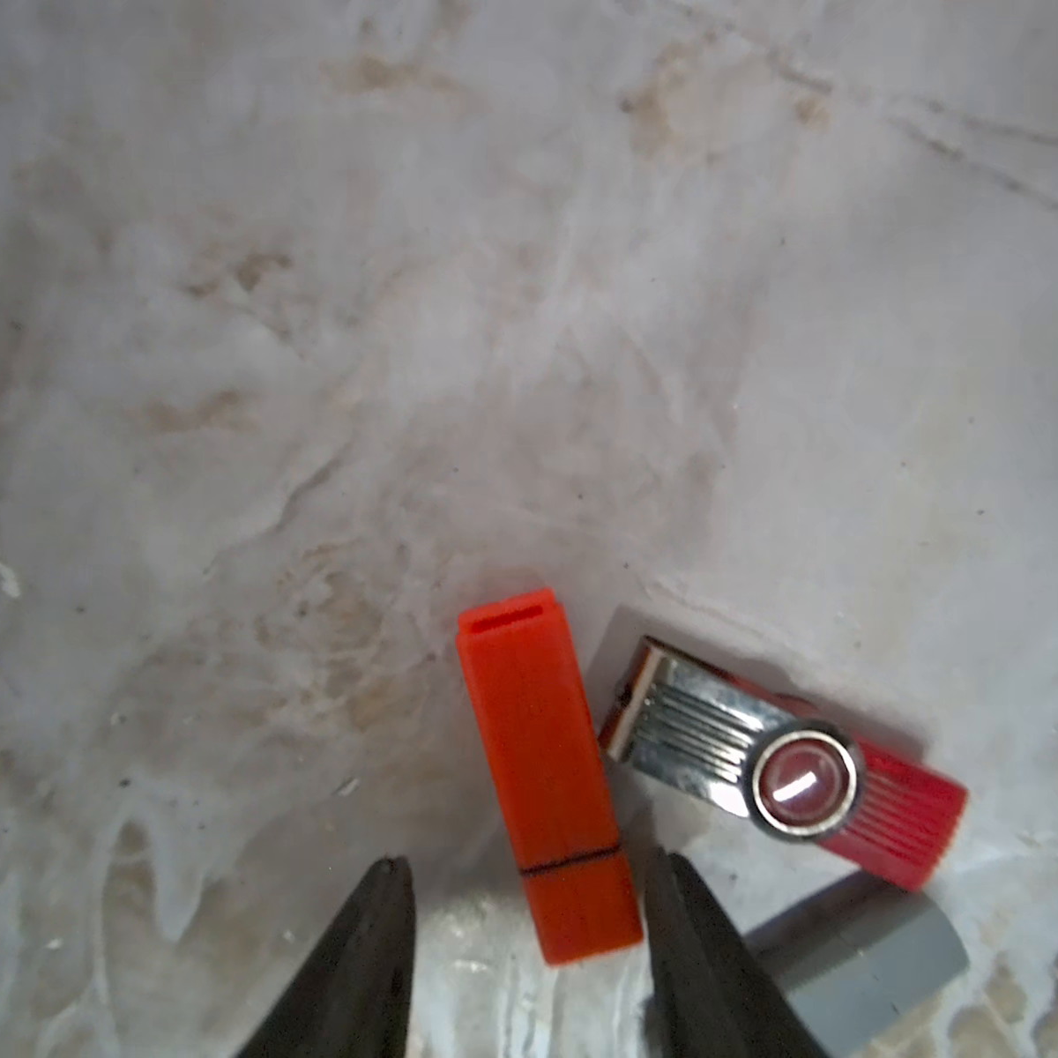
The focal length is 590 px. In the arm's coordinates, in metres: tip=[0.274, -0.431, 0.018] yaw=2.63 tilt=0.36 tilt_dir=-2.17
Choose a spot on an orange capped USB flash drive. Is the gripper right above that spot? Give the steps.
Orange capped USB flash drive: pixel (545, 778)
Going straight down, the gripper lands at: (536, 879)
Error right in the picture ≈ 0.001 m
Error up in the picture ≈ 0.019 m
Picture right, in the arm's axes = (cos(yaw), sin(yaw)) = (cos(2.63), sin(2.63)) = (-0.872, 0.490)
Picture up, in the arm's axes = (-sin(yaw), cos(yaw)) = (-0.490, -0.872)
Move = error right × picture right + error up × picture up = 0.001 × (-0.872, 0.490) + 0.019 × (-0.490, -0.872) = (-0.010, -0.016) m
Target = tip + move = (0.274, -0.431) + (-0.010, -0.016) = (0.264, -0.447) m
Length of the move = √((-0.010)² + (-0.016)²) = 0.019 m
Lined up (within 0.02 m)? 0.019 < 0.02, so yes
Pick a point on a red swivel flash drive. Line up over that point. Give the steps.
Red swivel flash drive: pixel (778, 770)
Going straight down, the gripper lands at: (536, 879)
Error right in the picture ≈ 0.036 m
Error up in the picture ≈ 0.020 m
Picture right, in the arm's axes = (cos(yaw), sin(yaw)) = (cos(2.63), sin(2.63)) = (-0.872, 0.490)
Picture up, in the arm's axes = (-sin(yaw), cos(yaw)) = (-0.490, -0.872)
Move = error right × picture right + error up × picture up = 0.036 × (-0.872, 0.490) + 0.020 × (-0.490, -0.872) = (-0.041, 0.000) m
Target = tip + move = (0.274, -0.431) + (-0.041, 0.000) = (0.233, -0.431) m
Length of the move = √((-0.041)² + 0.000²) = 0.041 m
Lined up already (within 0.02 m)? 0.041 ≥ 0.02, so no
